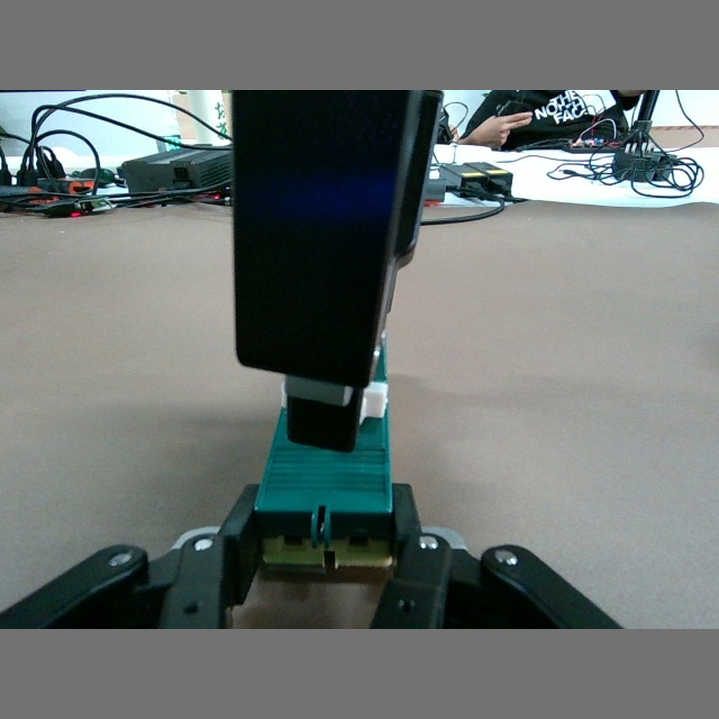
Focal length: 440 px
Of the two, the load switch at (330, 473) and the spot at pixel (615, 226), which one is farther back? spot at pixel (615, 226)
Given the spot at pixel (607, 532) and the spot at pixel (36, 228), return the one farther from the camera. spot at pixel (36, 228)
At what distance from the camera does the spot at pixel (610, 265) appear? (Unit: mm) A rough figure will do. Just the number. 391
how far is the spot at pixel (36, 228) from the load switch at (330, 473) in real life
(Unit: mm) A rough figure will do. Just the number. 596
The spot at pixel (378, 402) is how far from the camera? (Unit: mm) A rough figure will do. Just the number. 157
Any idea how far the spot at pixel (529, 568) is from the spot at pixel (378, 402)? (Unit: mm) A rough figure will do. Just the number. 72
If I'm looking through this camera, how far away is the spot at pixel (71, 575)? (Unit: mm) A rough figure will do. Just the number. 101
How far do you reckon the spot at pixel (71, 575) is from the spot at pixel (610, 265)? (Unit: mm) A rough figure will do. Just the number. 435
